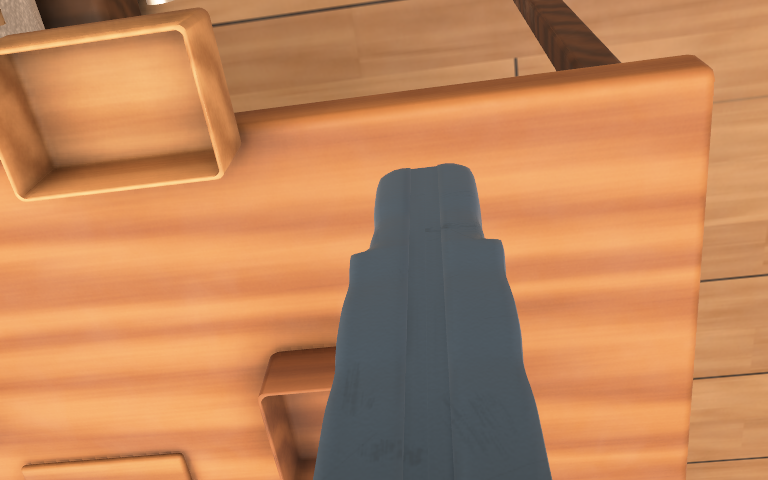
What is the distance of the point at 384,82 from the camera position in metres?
1.24

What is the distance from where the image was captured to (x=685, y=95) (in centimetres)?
43.9

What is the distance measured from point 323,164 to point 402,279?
0.36 m

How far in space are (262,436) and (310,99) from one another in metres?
0.78

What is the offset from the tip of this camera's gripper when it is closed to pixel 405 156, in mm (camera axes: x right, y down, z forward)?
(4, -44, 298)

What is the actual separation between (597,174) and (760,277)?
3.600 feet

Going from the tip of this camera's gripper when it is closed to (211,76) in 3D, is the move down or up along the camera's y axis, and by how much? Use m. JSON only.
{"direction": "up", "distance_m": 0.085}

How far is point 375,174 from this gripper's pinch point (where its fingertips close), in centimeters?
30.7

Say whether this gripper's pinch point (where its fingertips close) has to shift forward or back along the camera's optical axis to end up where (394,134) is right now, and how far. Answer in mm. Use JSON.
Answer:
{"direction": "forward", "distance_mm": 291}

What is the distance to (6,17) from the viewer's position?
0.91 metres

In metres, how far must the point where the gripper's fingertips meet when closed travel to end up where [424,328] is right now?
0.06

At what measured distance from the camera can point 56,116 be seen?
1.506 ft

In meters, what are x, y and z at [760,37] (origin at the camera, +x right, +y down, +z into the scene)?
(0.611, -0.329, 1.175)

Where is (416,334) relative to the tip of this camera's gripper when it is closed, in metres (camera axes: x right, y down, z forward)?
(-0.005, 0.023, -0.060)

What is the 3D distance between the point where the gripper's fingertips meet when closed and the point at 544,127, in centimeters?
30.5

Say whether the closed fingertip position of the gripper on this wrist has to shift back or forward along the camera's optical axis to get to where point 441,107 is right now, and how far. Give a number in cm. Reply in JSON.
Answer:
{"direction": "forward", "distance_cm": 28.2}

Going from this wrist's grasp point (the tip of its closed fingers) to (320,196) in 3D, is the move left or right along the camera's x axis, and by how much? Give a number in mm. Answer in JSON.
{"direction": "left", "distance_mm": 53}

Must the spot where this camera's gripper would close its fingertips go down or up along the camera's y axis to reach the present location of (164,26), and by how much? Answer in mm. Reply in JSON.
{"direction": "up", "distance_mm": 104}

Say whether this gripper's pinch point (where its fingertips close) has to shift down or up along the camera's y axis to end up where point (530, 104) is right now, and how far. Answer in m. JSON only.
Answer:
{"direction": "up", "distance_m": 0.074}

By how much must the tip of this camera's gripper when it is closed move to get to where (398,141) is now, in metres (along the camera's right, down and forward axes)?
(-0.001, -0.053, 0.293)
